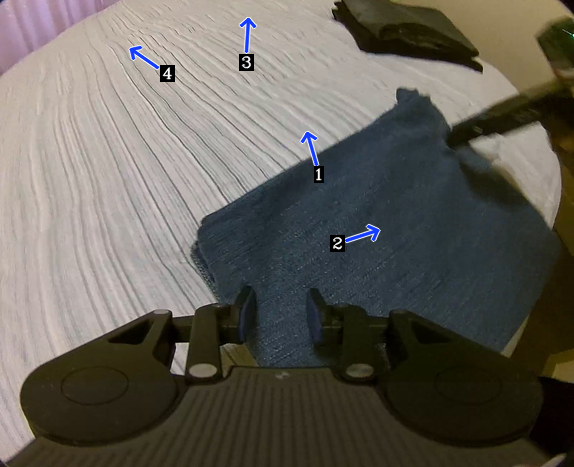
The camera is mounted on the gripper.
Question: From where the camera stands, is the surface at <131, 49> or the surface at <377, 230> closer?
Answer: The surface at <377, 230>.

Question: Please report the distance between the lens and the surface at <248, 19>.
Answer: Roughly 16.6 inches.

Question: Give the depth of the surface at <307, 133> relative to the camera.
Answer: Roughly 10.1 inches.

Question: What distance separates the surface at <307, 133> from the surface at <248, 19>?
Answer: Roughly 16.1 inches.

